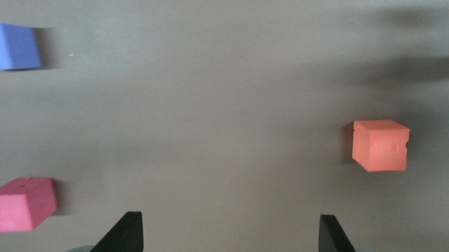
<question>How far away along the pointing direction is the orange block from the gripper fingertips? Answer in centimetres. Digits only.</question>
<answer>26.3</answer>
<question>distance left right from fingers to the orange block? Answer in centimetres.</question>
<answer>right 19.6</answer>
<question>Moving forward 40 cm along where it's aimed, does the hand stay short of the pinkish-red cube @ (25, 203)?</question>
<answer>no</answer>
<question>Would you need to slide right to line up with the pinkish-red cube @ (25, 203)?</question>
<answer>no</answer>
<question>The purple-blue cube @ (17, 47) on the left side of the tool?</question>
<answer>yes</answer>
<question>In the image seen by the wrist camera, must the arm shift upward or downward to aim at the purple-blue cube @ (17, 47)?</question>
<answer>up</answer>
